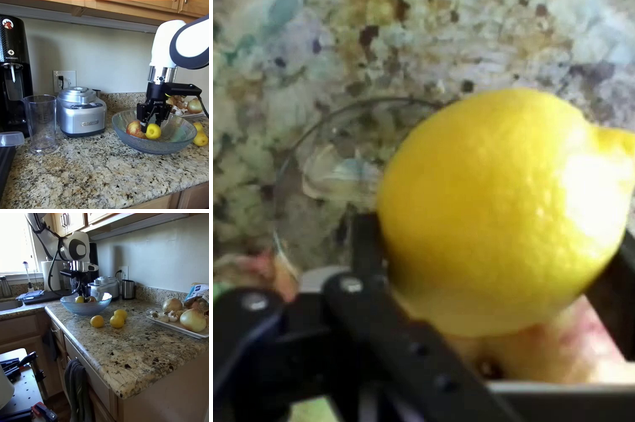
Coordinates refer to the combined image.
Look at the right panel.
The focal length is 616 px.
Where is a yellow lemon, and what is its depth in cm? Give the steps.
Position in the image: (505, 201)
Edge pixels: (387, 163), (606, 263)
Size in the image = sqrt((606 - 387)^2 + (263 - 163)^2) = 241 px
Real size: about 5.8 cm
Distance from the camera = focal length * real size / size in the image = 616 * 5.8 / 241 = 14.8 cm
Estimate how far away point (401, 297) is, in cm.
15.7
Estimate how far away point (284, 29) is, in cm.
20.9
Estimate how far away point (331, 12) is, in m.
0.208
